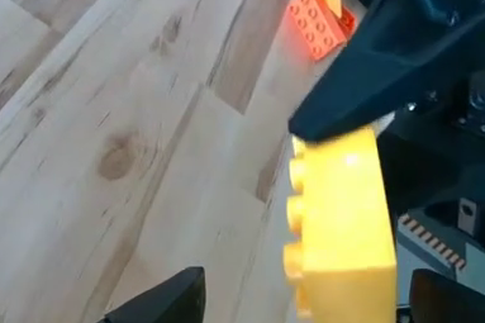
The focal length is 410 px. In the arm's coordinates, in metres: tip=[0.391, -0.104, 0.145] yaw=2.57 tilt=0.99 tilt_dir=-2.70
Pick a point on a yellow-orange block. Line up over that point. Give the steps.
Yellow-orange block: at (342, 259)
Spot straight below the gripper: (317, 289)
Offset right in the picture ≈ -0.008 m, ignoring height (the point only appears right of the landing spot because of the viewpoint)
Offset up in the picture ≈ 0.002 m
Picture right, in the arm's axes = (cos(yaw), sin(yaw)) = (cos(2.57), sin(2.57)) = (-0.841, 0.541)
Picture up, in the arm's axes = (-sin(yaw), cos(yaw)) = (-0.541, -0.841)
Move = offset right × picture right + offset up × picture up = -0.008 × (-0.841, 0.541) + 0.002 × (-0.541, -0.841) = (0.006, -0.006) m
New position = tip + move = (0.391, -0.104) + (0.006, -0.006) = (0.397, -0.110) m
Distance to move = √(0.006² + (-0.006)²) = 0.008 m
Already lined up (within 0.02 m)? 0.008 < 0.02, so yes
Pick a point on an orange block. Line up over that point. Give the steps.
Orange block: at (317, 23)
Spot straight below the gripper: (317, 289)
Offset right in the picture ≈ 0.143 m
Offset up in the picture ≈ 0.337 m
Picture right, in the arm's axes = (cos(yaw), sin(yaw)) = (cos(2.57), sin(2.57)) = (-0.841, 0.541)
Picture up, in the arm's axes = (-sin(yaw), cos(yaw)) = (-0.541, -0.841)
Move = offset right × picture right + offset up × picture up = 0.143 × (-0.841, 0.541) + 0.337 × (-0.541, -0.841) = (-0.303, -0.206) m
New position = tip + move = (0.391, -0.104) + (-0.303, -0.206) = (0.088, -0.310) m
Distance to move = √((-0.303)² + (-0.206)²) = 0.366 m
Already lined up (within 0.02 m)? 0.366 ≥ 0.02, so no
